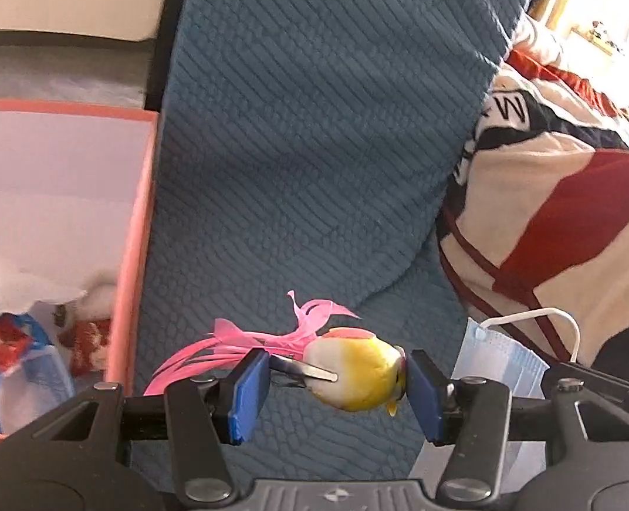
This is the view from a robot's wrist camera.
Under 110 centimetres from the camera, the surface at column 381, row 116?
Yes

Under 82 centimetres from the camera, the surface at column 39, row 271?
Yes

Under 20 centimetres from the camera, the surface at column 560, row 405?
Yes

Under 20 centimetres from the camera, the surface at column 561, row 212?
No

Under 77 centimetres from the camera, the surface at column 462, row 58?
Yes

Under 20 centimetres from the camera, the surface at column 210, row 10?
No

